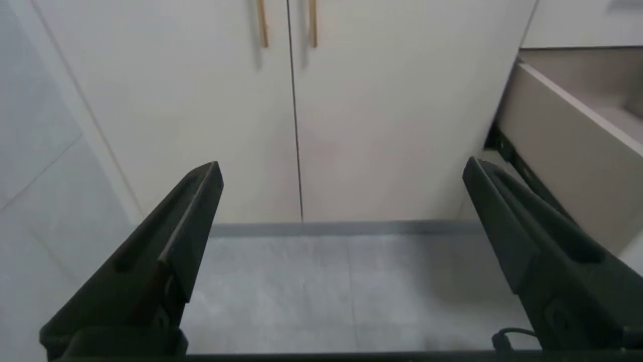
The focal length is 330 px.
### is the surface at (552, 108) behind the surface at (192, 109) depth-wise
(yes/no)
No.

### is the surface at (299, 31) behind the surface at (207, 132) depth-wise
(yes/no)
No.

### Please verify whether the lens is less than 30 centimetres from the surface at (171, 91). (yes/no)
No.

### Find the depth of the surface at (335, 62). Measure in cm. Just the number.
56.8

### What's the distance between the surface at (171, 91) and the surface at (299, 31) in cm? Just the number.
25.9

